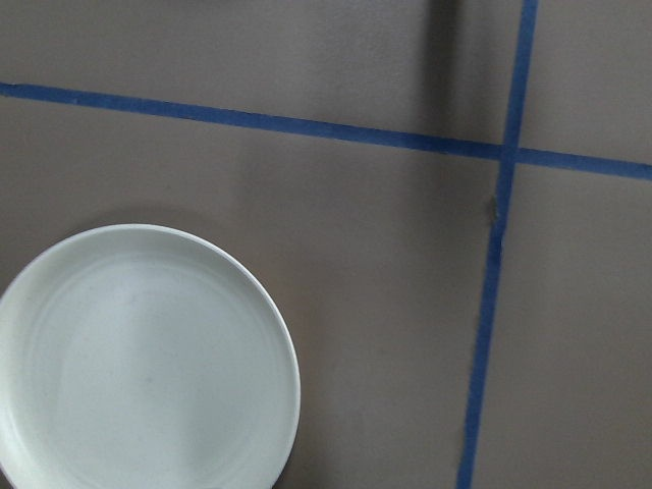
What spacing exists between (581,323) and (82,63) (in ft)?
1.216

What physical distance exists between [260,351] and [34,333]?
0.147 meters

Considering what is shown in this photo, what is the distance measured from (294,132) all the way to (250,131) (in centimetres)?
3.0

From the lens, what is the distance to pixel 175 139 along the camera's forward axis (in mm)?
313

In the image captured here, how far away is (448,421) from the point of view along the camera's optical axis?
31.1 cm

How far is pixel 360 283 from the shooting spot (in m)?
0.311

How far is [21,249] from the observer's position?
321mm

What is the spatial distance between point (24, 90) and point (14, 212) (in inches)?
3.25

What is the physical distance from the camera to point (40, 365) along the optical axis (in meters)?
0.308

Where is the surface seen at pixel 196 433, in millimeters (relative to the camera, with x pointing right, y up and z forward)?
(-88, -128, 315)

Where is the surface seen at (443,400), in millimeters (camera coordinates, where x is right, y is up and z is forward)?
(77, -104, 311)

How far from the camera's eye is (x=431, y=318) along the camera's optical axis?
31.0cm

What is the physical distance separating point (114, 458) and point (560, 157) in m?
0.354

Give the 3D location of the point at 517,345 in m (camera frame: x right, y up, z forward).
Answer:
(0.124, -0.067, 0.308)

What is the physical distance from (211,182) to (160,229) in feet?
0.149

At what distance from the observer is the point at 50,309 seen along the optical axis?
305 millimetres

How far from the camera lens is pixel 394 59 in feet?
1.001

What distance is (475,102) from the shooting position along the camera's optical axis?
304mm
